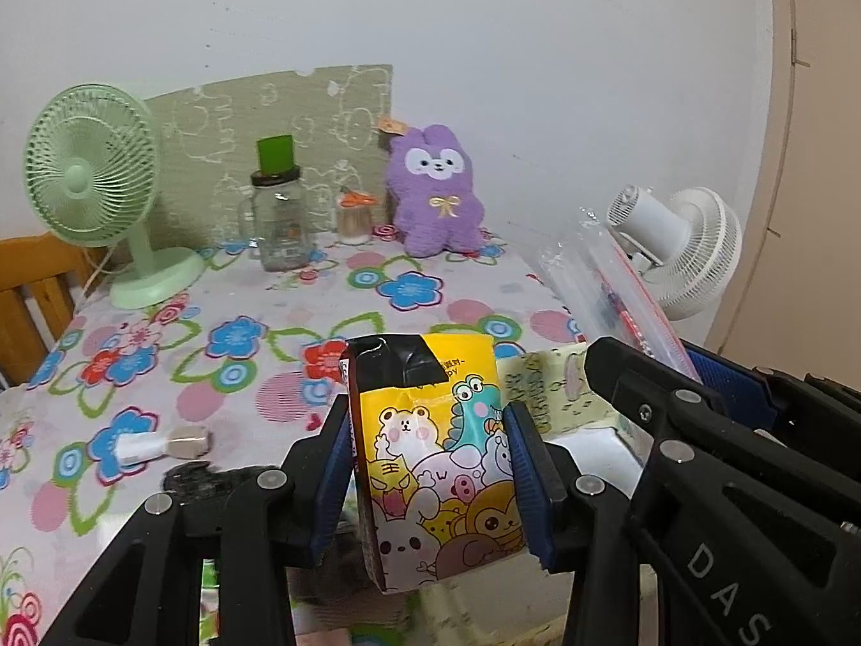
How far does the camera sit from the yellow cartoon-print packet, in inches?
3.8
Nearer to camera: the small orange-capped jar, or the floral tablecloth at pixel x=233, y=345?
floral tablecloth
Tell me the width of the purple plush rabbit in the real world. In inches, please.
5.4
Tell me which of the green lid and the green desk fan sits nearer to the lens.
green desk fan
i need the depth for the small white tube
In inches, please.
9.8
